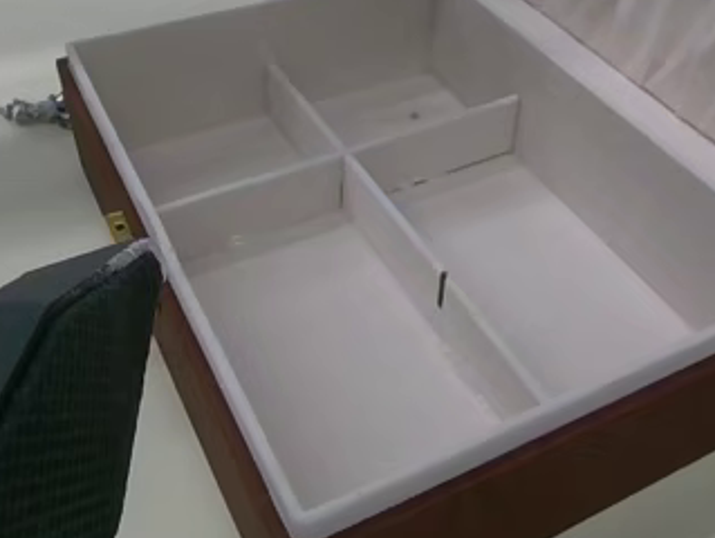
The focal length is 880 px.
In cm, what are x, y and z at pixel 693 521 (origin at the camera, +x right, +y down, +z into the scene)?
(9.4, 7.1, 24.7)

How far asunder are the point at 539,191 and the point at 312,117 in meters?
0.093

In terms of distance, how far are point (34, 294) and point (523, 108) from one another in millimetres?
293

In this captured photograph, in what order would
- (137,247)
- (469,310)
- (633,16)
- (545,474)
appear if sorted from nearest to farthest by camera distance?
1. (137,247)
2. (545,474)
3. (469,310)
4. (633,16)

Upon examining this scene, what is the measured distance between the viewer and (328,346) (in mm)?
286

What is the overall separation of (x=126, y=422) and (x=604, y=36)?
29.0 centimetres

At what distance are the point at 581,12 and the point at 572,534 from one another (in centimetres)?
20.2

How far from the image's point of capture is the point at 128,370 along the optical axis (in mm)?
91

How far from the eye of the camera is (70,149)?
365mm

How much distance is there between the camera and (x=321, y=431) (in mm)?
262

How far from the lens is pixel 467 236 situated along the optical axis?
1.050ft

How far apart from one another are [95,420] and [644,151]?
253 mm

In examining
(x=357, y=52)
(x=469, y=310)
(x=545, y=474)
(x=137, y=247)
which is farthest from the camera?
(x=357, y=52)

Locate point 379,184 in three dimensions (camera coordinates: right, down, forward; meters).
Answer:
(0.008, -0.031, 0.330)

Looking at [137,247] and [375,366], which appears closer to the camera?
[137,247]

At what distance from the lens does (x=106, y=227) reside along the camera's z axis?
32.8 cm

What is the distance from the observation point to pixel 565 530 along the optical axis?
245 millimetres

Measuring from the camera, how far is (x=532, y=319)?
11.48 inches

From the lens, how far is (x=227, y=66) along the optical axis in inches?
13.73

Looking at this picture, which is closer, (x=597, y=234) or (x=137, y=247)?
(x=137, y=247)

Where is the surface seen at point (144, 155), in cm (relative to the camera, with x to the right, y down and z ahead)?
(-8.5, -4.5, 35.1)

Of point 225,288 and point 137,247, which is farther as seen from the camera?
point 225,288

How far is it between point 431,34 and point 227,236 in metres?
0.141
